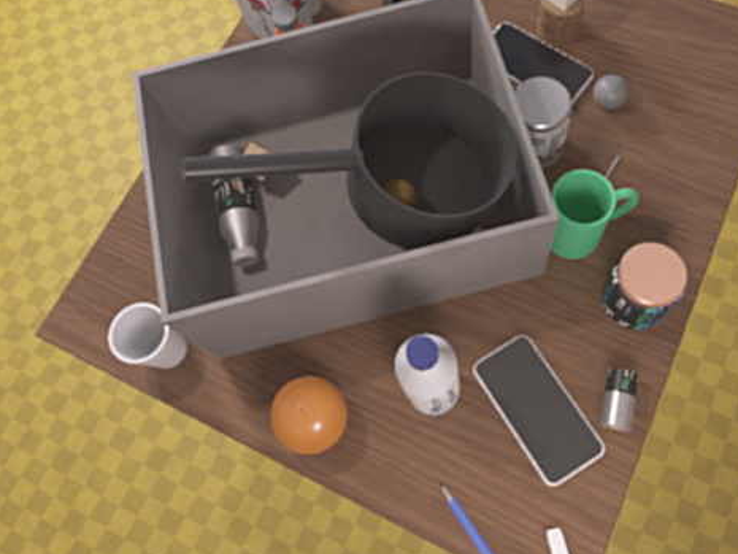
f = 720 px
Q1. Which is more close to camera, pixel (492, 246) or the cylinder located at (559, 21)?
A1. Pixel (492, 246)

Q2. Which is more close to camera, the jar located at (645, 286) or pixel (173, 102)?
A2. The jar located at (645, 286)

Q3. Which is more close to camera, the pot located at (413, 146) or pixel (116, 100)?
A3. The pot located at (413, 146)

Q4. Which is more close to camera, pixel (48, 97) or pixel (595, 232)?
A4. Pixel (595, 232)

Q5. If I'm looking through this camera, how far away is pixel (478, 388)?
A5. Approximately 81.6 cm

